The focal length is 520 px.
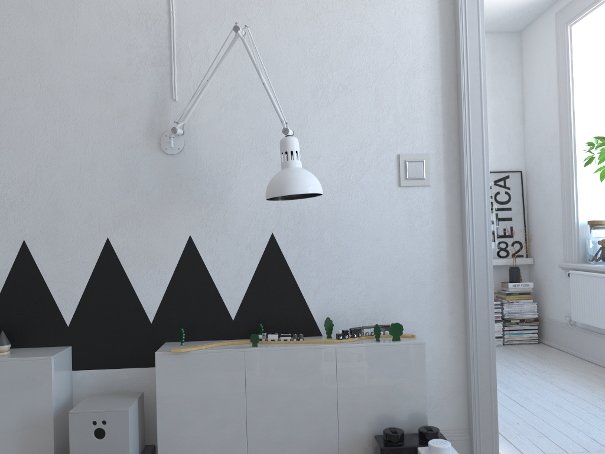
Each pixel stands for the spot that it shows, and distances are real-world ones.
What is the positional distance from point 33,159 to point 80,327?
0.67 metres

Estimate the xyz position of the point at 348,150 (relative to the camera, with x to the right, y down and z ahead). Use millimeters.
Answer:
(181, -320, 2075)

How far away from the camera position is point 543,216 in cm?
470

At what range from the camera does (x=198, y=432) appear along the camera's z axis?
186cm

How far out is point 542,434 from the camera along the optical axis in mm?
2616

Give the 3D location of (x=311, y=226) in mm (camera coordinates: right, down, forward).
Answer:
(34, -20, 2064)

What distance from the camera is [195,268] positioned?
204cm

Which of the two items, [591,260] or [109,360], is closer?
[109,360]

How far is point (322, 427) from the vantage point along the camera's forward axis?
6.17ft

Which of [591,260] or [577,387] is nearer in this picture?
[577,387]

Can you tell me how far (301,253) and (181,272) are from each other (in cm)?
47

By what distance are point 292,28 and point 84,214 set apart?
109cm

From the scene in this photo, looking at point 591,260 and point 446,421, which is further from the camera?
point 591,260

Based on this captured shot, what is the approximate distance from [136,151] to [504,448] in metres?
2.11

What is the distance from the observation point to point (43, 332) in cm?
201

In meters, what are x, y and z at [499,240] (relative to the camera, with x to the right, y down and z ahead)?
(1.86, 0.09, 4.93)

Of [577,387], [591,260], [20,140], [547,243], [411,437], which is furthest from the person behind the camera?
[547,243]

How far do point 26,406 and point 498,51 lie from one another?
16.0 feet

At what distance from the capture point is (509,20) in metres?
4.74

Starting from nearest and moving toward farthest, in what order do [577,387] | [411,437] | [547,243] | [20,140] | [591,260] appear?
[411,437], [20,140], [577,387], [591,260], [547,243]

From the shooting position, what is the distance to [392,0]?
2093 millimetres

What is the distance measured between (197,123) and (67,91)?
1.67ft

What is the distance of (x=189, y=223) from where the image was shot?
2.04 m
